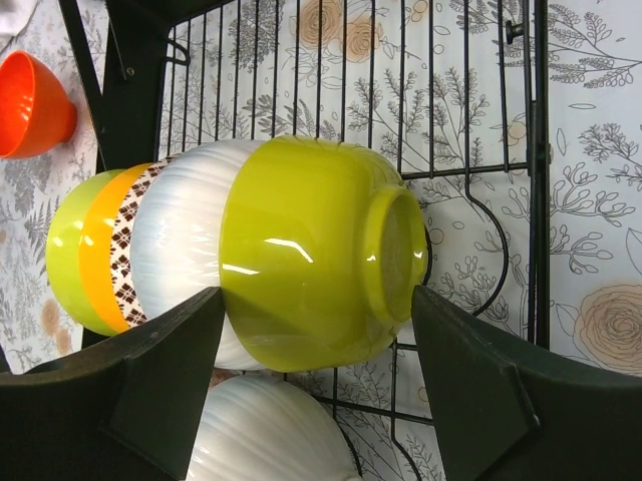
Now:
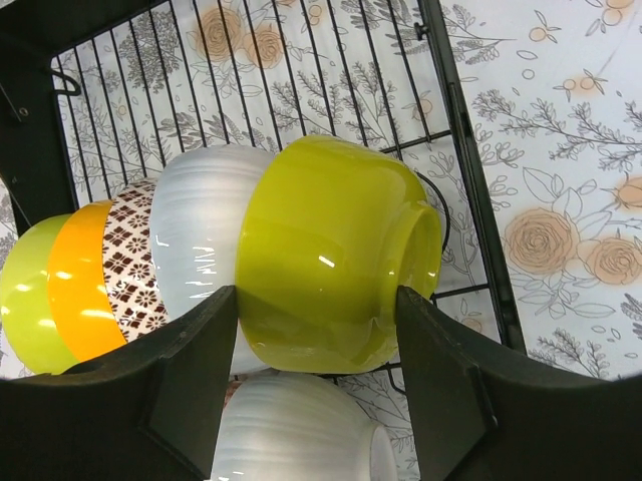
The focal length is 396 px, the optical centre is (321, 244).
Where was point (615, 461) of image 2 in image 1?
on the gripper
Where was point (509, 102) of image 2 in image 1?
[630, 143]
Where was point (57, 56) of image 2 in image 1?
[175, 26]
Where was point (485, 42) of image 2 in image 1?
[617, 63]
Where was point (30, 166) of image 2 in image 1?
[122, 121]
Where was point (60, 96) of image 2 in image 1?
[168, 63]
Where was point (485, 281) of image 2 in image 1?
hidden
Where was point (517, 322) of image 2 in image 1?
hidden
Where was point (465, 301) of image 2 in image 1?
hidden
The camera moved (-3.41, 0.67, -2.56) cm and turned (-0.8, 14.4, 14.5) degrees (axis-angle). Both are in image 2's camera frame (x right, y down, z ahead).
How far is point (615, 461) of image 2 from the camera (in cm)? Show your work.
Match in image 1: it moves with the camera, so can't triangulate
Depth ~ 4.3 cm
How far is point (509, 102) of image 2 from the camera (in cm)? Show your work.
Match in image 1: (630, 143)
Lens distortion: small
Corrected for the turn = (630, 143) rotated by (0.8, -14.4, -14.5) degrees = (466, 98)
Disparity in x = 466 - 509 = -43 px
Pixels from centre = 466 - 321 = 145 px
Depth = (focal length * move right - pixels from centre * move ahead) / disparity = (396 * (-3.41) - 145 * (-2.56)) / (-43) = (-1350.36 - (-371.2)) / (-43) = -979.16 / (-43) = 22.8 cm
